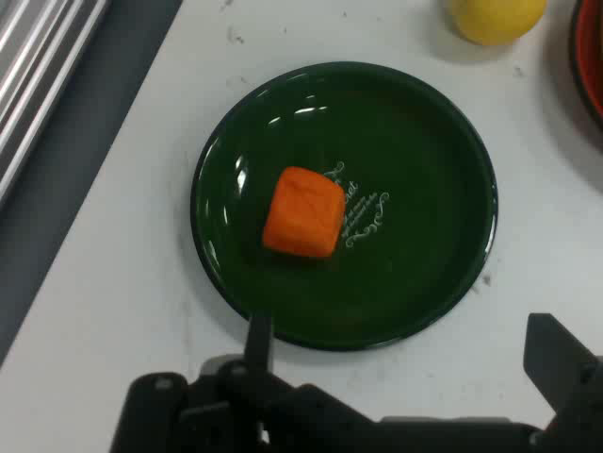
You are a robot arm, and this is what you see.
Question: Could a parallel gripper set to 2 centimetres close around the orange pepper at pixel (301,212)? (yes/no)
Answer: No.

Question: Does the dark green plate at pixel (425,188) fit in 40 centimetres of space side to side? (yes/no)
Answer: Yes.

Question: How distant is the yellow pear at pixel (497,16) from the orange pepper at pixel (301,212)? Tell me briefly.
Answer: Around 21.2 centimetres, point to point.

